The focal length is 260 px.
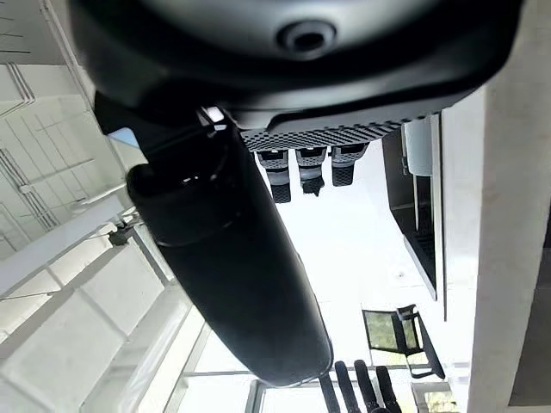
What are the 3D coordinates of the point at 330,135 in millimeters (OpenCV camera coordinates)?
(18, -25, 84)

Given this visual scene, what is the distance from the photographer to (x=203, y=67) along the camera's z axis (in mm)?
47

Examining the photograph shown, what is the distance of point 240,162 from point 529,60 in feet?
0.402

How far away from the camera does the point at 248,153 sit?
67mm

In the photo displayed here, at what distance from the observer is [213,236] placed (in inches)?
2.58

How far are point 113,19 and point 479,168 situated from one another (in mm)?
170

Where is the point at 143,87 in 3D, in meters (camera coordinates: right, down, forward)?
(-0.025, -0.024, 0.050)

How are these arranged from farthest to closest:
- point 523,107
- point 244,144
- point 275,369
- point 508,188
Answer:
1. point 508,188
2. point 523,107
3. point 275,369
4. point 244,144

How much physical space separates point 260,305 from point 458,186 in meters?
0.177

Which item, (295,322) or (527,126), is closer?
(295,322)

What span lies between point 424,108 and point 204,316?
0.080 m

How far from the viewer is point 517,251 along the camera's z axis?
0.173 metres

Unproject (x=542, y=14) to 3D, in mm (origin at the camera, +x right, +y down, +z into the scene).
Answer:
(98, -74, 91)

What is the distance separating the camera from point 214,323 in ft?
0.258

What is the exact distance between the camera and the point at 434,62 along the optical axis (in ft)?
0.160

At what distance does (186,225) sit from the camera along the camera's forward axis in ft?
0.208

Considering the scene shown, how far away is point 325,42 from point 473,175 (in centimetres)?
15.5

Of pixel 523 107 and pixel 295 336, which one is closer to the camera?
pixel 295 336

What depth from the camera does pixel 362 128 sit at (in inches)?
2.96

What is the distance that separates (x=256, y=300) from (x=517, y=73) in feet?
0.440

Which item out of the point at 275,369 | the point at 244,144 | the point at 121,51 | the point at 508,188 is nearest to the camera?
the point at 121,51

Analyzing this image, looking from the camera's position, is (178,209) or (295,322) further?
(295,322)

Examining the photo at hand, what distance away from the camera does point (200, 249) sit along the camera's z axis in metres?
0.067
